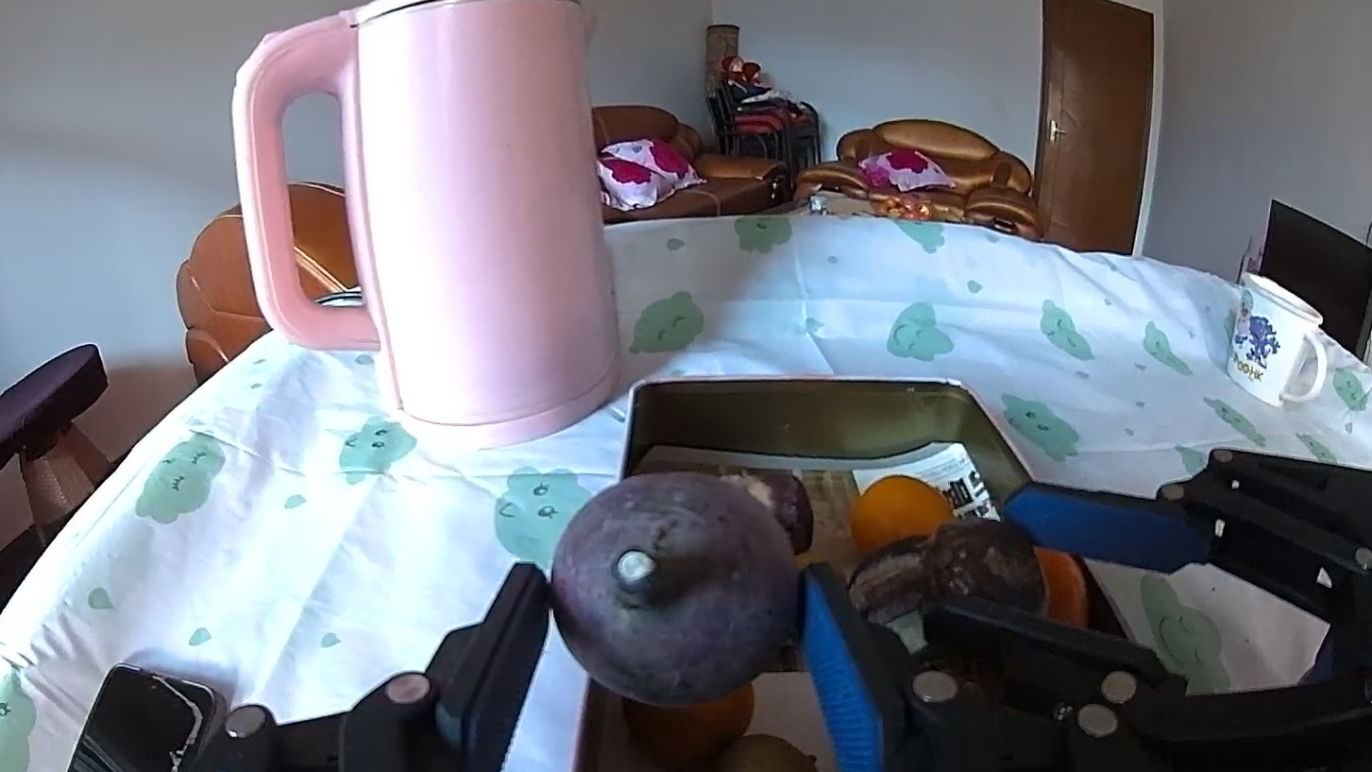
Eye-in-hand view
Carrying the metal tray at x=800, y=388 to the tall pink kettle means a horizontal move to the left in the frame.
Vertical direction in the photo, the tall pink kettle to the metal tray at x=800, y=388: down.
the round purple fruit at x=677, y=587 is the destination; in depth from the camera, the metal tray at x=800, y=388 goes closer
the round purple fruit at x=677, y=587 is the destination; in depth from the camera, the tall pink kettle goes closer
